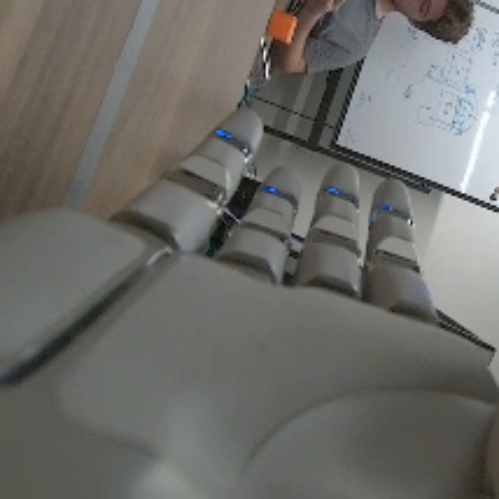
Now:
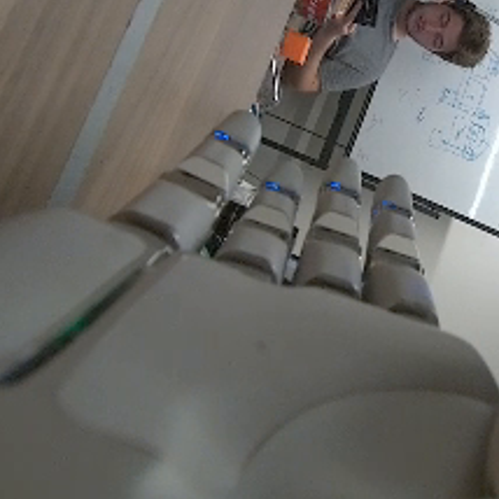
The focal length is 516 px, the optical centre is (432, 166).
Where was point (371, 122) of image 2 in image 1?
[360, 101]
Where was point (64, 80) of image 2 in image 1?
[95, 39]
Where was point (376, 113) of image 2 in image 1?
[364, 91]
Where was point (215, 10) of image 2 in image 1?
out of view
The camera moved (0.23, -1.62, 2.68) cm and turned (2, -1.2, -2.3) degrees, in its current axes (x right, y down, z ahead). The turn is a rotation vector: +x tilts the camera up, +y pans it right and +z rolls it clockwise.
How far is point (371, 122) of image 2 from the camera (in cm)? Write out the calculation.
Match in image 1: (360, 101)
Lens distortion: small
With the camera's turn undone = (360, 101) rotated by (-2, 1.2, 2.3) degrees = (374, 117)
Disparity in y = 117 - 122 = -5 px, too small to triangulate
Depth ≈ 204.1 cm
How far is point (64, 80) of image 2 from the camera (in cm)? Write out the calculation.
Match in image 1: (95, 39)
Lens distortion: small, but non-square pixels can throw off triangulation
Depth ≈ 18.0 cm
